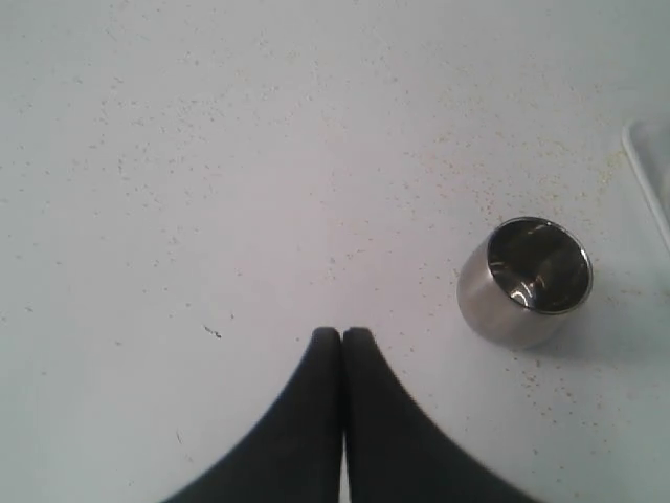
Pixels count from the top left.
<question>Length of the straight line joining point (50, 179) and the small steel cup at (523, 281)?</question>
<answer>My estimate is 15 inches.</answer>
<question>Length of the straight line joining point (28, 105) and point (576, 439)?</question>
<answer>My estimate is 20 inches.</answer>
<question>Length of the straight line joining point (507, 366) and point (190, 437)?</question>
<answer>My estimate is 9 inches.</answer>
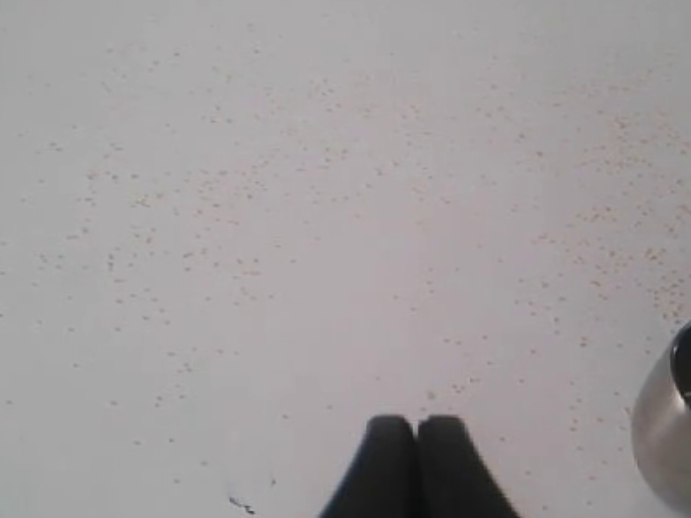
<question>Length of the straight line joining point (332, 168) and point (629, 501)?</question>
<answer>My estimate is 10 inches.</answer>
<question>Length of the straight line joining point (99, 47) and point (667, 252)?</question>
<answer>My estimate is 16 inches.</answer>
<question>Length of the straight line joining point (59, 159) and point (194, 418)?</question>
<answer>My estimate is 8 inches.</answer>
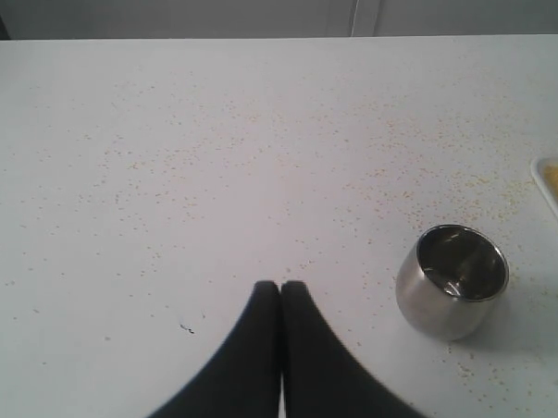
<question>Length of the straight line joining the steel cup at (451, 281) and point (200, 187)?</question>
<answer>My estimate is 10 inches.</answer>
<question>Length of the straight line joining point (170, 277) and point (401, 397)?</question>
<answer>My estimate is 8 inches.</answer>
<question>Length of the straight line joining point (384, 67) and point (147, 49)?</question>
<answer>My estimate is 13 inches.</answer>
